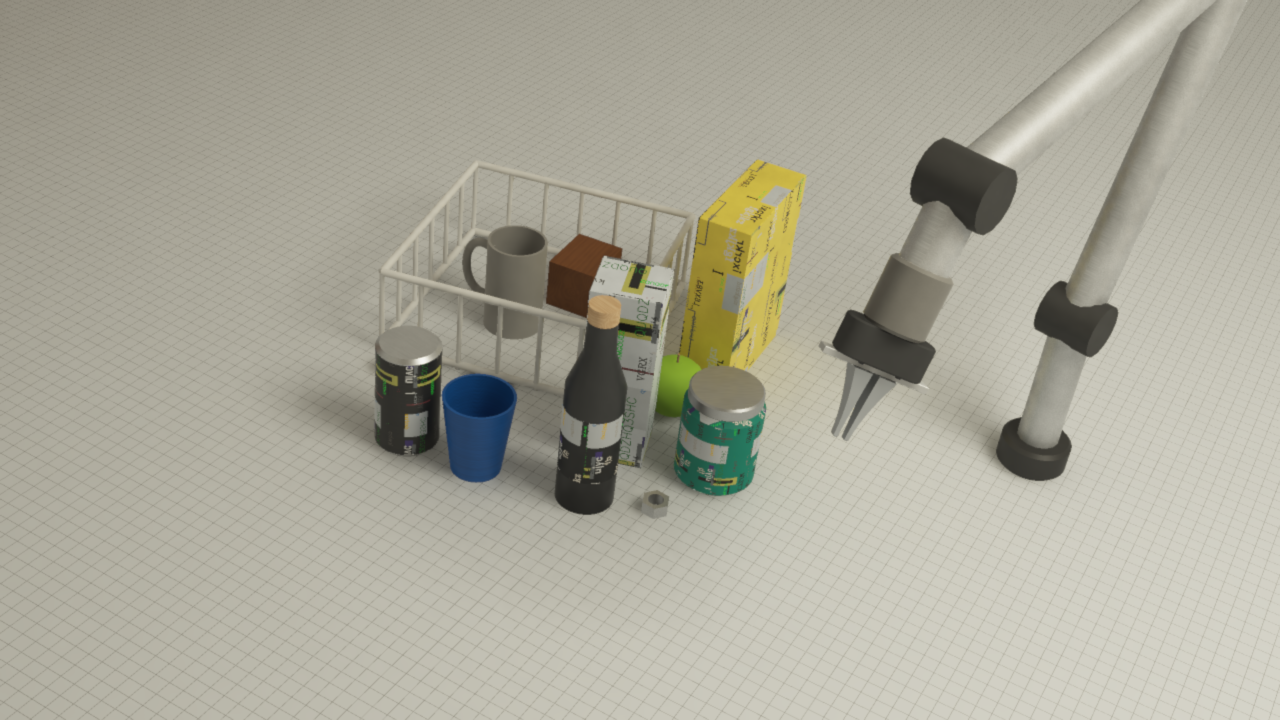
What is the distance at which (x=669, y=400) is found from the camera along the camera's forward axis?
162.9 centimetres

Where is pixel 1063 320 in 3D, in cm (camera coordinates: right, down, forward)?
(42.4, -4.0, 154.0)

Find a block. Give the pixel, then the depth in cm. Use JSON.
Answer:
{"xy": [576, 273], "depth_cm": 177.7}

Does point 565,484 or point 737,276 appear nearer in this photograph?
point 565,484

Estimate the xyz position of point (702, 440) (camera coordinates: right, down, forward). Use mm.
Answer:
(62, 80, 1525)

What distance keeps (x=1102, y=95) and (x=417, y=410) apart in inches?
27.91

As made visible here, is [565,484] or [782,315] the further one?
[782,315]

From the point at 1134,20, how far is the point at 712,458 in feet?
1.857

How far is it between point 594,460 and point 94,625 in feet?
1.553

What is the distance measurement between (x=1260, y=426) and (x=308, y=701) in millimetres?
1118

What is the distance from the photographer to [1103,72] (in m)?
1.275

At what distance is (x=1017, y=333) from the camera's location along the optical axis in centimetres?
187.4

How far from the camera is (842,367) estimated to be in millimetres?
1776

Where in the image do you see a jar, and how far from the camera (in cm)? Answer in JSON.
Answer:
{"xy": [720, 430], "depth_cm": 151.1}

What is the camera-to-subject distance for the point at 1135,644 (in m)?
1.454

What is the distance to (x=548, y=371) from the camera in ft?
5.611

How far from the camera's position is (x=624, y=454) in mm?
1583

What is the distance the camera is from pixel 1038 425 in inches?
63.65
